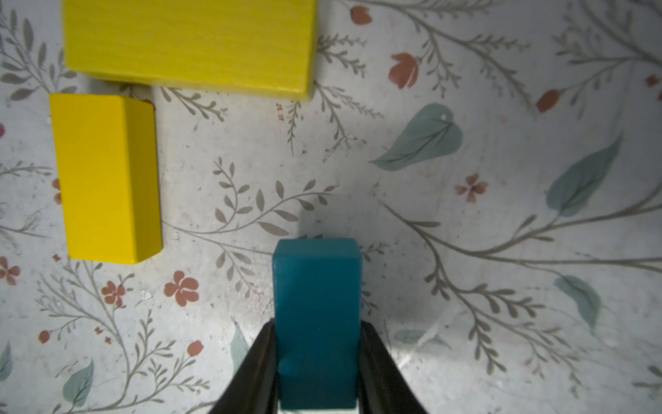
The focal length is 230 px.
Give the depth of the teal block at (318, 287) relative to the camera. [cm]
7.7 cm from the camera.
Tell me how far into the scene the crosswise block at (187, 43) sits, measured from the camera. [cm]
7.9 cm, roughly.
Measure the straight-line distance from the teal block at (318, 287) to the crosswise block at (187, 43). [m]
I'd say 0.088 m.
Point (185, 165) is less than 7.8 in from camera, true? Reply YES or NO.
YES
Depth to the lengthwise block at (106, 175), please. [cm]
The camera is 8.7 cm from the lengthwise block at (106, 175).
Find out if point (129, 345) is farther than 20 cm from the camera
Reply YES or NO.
NO
